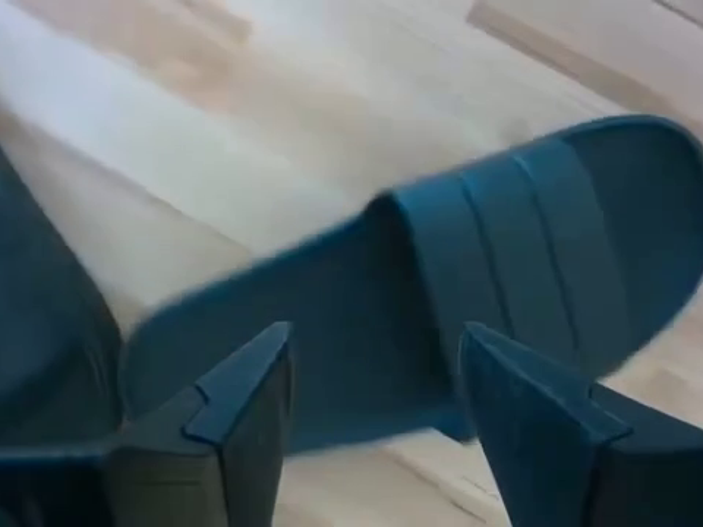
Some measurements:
point (454, 273) further from lens than point (536, 369)
(Y/N) Y
point (626, 410) further from lens than point (568, 289)
(Y/N) N
Let me know the depth of point (12, 322). (in inches) 7.2 inches
Along the viewing direction, how far away is point (479, 470), in inches? 8.2 inches
At what distance from the camera does point (450, 439) appear, in inches? 8.3 inches
how far away is point (12, 322) from point (479, 470)
(in inches) 8.0 inches
Give the 3D distance separating point (454, 273) and point (626, 410). (in inches) 4.2 inches
How far is point (568, 289) to point (450, 439), in inches? 3.3 inches
